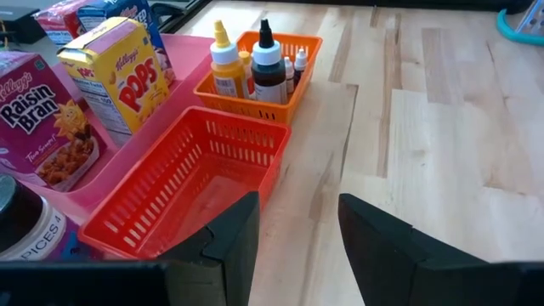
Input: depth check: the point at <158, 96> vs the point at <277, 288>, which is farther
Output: The point at <158, 96>
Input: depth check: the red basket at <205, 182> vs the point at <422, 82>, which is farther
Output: The point at <422, 82>
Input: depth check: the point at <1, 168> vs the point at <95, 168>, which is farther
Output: The point at <95, 168>
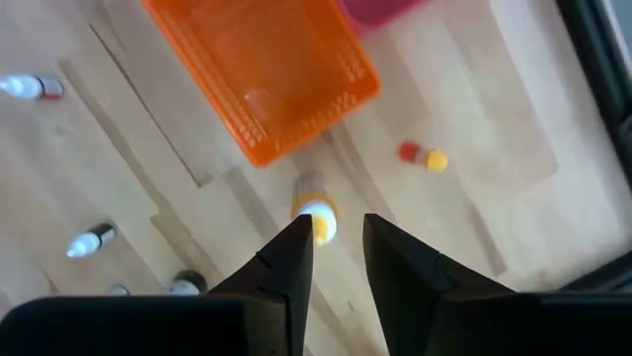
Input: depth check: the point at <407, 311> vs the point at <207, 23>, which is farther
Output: The point at <207, 23>
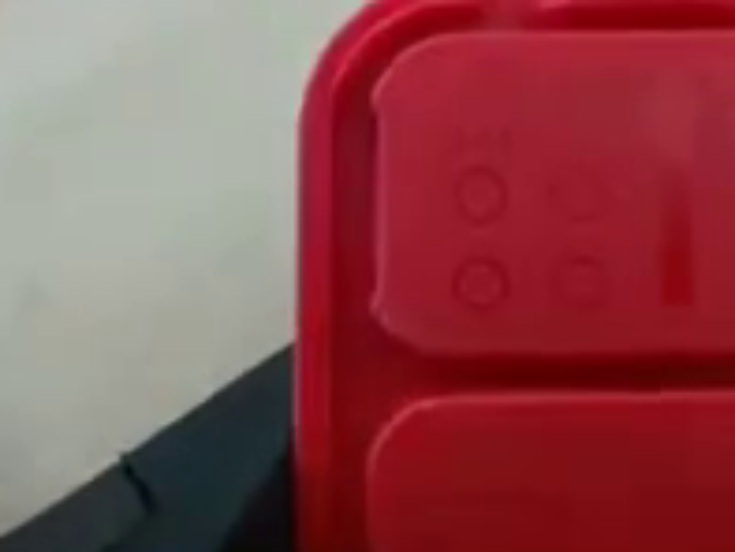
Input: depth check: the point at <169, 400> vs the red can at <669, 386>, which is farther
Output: The point at <169, 400>
